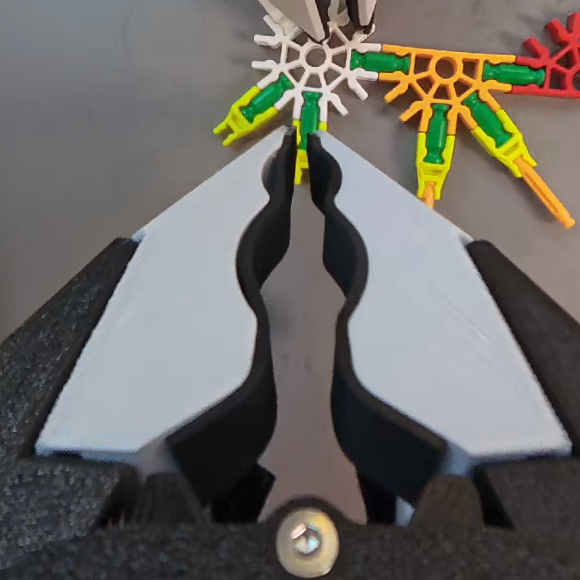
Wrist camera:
- how much behind the point at 509,404 is the point at 4,330
Give it in inches. Use a full sentence.
- The offset in depth of the point at 4,330 relative to the point at 509,404 is 4.7 in.
- I'm checking: the point at 548,53 further than 10 in from the camera? True or false?
- false
- Any idea how far the point at 4,330 is from the point at 261,213? Give it in inches. Use a full sentence.
- Measured in 3D, the distance from the point at 4,330 to the point at 261,213 is 5.1 in.
